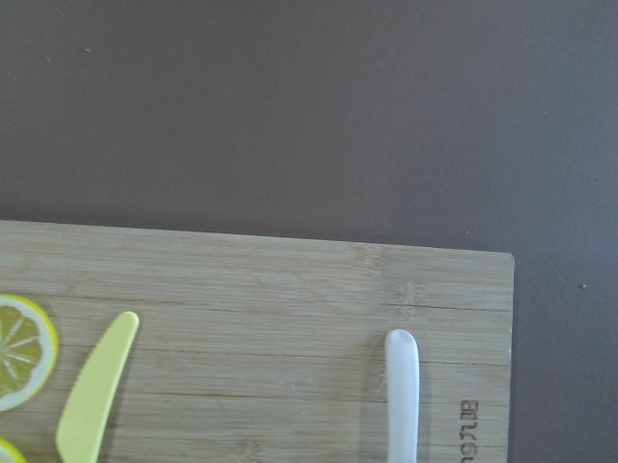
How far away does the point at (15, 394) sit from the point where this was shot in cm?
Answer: ~22.0 cm
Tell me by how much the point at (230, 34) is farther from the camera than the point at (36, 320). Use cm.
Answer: ~4.3 cm
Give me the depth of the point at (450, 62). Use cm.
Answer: ~28.2 cm
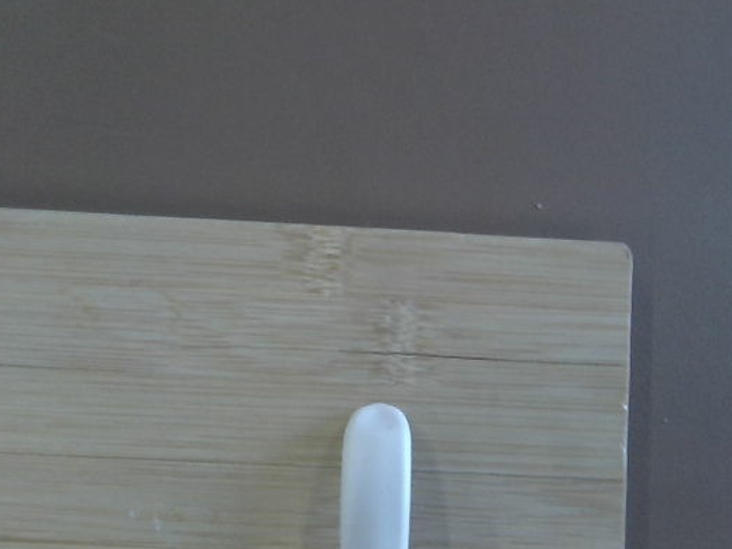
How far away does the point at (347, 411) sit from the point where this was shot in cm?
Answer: ~17.2 cm
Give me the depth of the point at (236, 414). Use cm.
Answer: ~17.2 cm
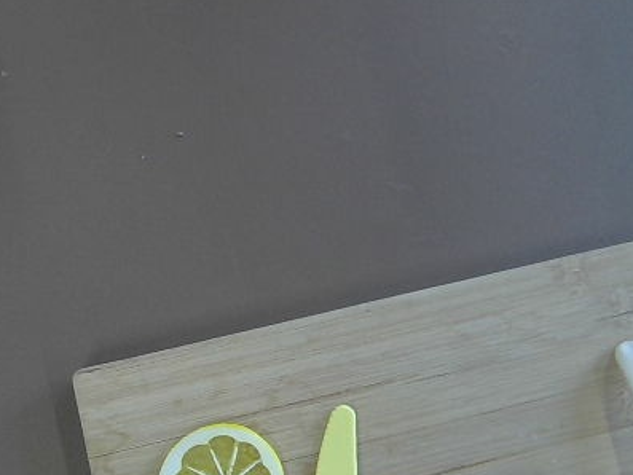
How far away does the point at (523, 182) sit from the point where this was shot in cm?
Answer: ~39.2 cm
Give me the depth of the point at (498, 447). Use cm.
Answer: ~35.2 cm
